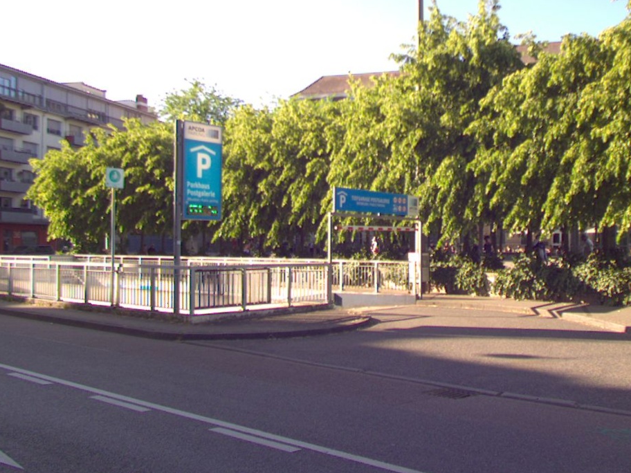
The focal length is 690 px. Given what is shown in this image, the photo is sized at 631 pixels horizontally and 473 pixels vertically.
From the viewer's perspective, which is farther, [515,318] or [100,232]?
[100,232]

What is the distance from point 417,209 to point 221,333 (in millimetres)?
8656

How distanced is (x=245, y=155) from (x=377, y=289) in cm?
1229

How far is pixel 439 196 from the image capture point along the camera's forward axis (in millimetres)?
18867

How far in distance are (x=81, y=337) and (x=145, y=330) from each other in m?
1.11

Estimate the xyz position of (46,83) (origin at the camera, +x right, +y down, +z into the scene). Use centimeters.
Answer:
(-2730, -1525, 7211)

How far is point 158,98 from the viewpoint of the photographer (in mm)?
52702

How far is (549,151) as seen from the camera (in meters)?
16.7

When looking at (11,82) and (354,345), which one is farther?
(11,82)

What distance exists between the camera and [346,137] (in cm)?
2410

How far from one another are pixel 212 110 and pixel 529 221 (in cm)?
3977

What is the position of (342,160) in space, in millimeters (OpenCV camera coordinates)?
(1015, -2620, 24480)

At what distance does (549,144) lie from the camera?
16.2 m

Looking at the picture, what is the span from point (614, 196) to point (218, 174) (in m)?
8.94

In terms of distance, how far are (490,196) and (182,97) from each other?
1709 inches

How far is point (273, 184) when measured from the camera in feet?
92.5

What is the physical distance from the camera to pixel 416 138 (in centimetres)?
1903

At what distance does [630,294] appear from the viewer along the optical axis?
15.5 metres

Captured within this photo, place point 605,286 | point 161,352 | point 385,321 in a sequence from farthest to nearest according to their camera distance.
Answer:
point 605,286
point 385,321
point 161,352

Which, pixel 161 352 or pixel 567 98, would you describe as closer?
pixel 161 352

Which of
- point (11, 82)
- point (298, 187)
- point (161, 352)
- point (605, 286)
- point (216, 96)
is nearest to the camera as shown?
point (161, 352)

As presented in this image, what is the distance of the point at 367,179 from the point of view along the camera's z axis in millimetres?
23153

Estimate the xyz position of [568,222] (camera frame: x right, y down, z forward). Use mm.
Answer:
(6176, -330, 16495)
